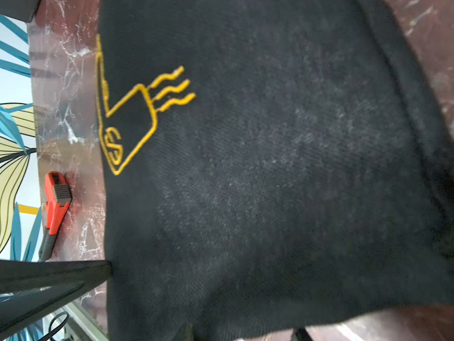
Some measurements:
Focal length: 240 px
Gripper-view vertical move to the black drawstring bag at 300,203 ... Up
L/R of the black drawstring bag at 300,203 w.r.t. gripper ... Right
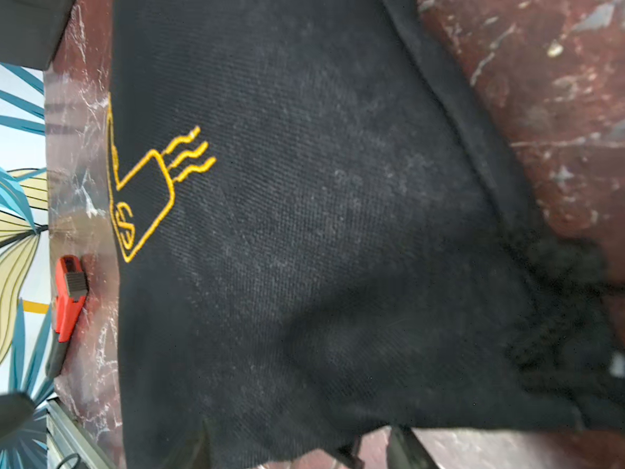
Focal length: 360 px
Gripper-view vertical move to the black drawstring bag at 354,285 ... Up
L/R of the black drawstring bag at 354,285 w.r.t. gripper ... Right
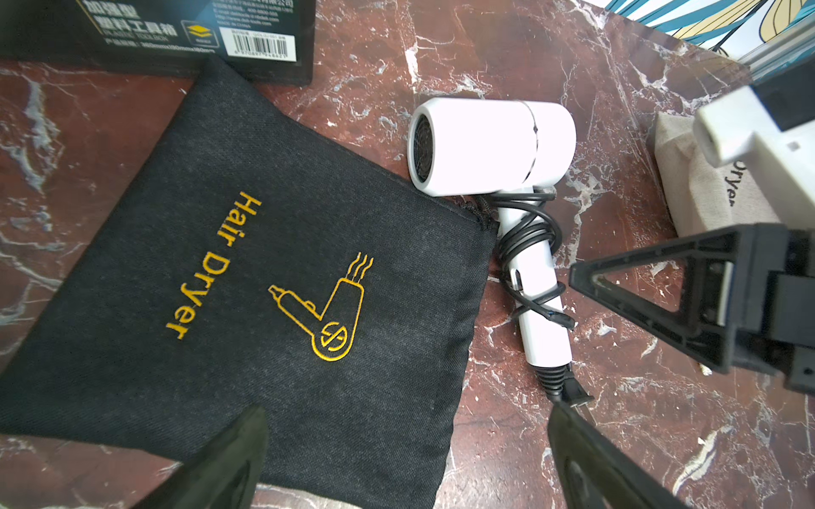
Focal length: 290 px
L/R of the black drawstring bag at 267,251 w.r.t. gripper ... Left
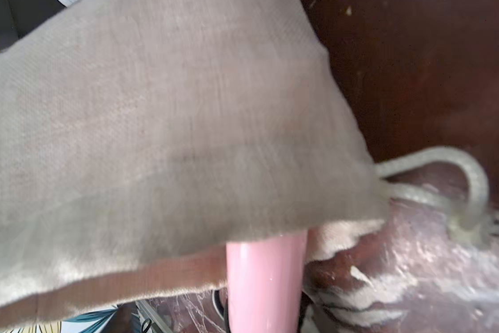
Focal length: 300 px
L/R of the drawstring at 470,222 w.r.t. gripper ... Right
